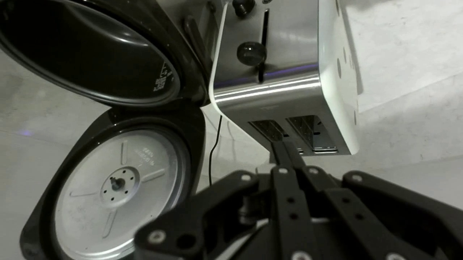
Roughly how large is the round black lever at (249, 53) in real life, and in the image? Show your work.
Physical size ≈ 3.2 cm
Opposite edges: (237, 53), (266, 53)
Size in the image = 266 - 237 = 29 px
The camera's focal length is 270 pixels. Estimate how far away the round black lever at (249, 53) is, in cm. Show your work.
Distance from the camera = focal length × physical size / size in the image = 270 × 3.2 / 29 = 29.8 cm
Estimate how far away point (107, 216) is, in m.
0.342
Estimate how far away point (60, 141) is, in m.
0.740
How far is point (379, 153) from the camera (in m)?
0.586
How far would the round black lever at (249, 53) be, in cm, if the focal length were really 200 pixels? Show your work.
Distance from the camera = focal length × physical size / size in the image = 200 × 3.2 / 29 = 22.1 cm
